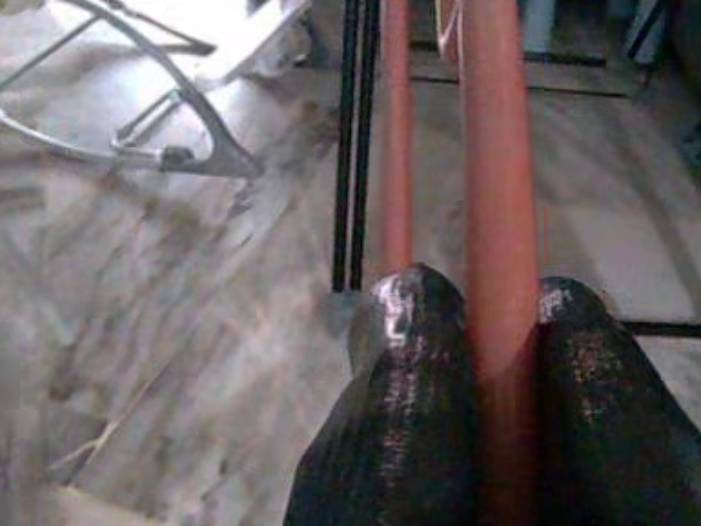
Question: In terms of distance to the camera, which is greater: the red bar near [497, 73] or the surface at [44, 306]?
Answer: the surface at [44, 306]

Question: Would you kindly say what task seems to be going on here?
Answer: Gripping or reaching for a reddish bar

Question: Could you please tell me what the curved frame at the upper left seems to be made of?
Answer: It seems to be made of shiny, silvery metal.

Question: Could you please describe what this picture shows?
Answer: Two dark gripper fingers sit on either side of a long reddish bar, with another reddish bar, thin black bars and a silvery curved frame beyond them over a pale, streaky floor.

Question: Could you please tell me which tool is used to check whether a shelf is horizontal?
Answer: A spirit level

